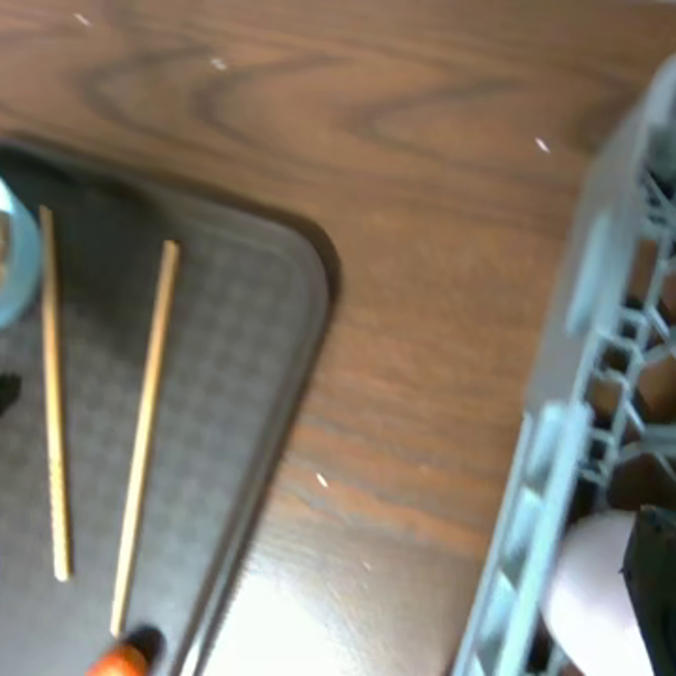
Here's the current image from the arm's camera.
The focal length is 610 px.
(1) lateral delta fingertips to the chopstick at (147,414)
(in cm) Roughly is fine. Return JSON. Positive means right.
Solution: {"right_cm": -11}
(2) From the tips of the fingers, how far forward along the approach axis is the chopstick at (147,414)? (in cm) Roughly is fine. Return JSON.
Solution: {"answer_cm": 25}
